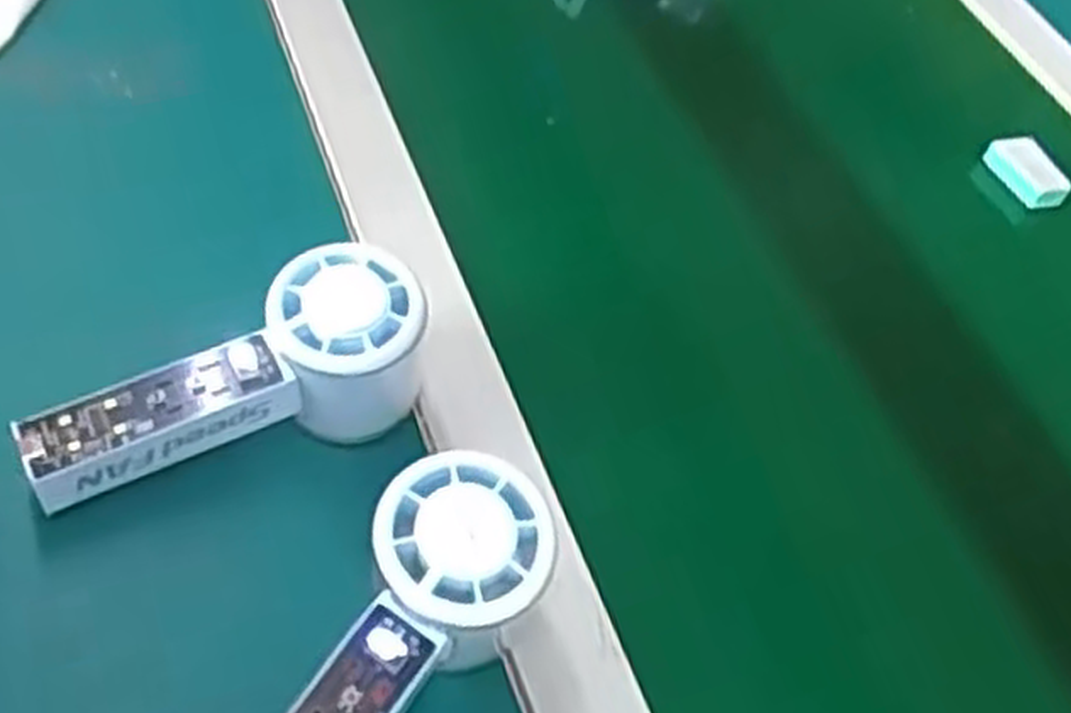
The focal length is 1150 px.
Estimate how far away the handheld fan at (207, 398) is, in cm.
43.5
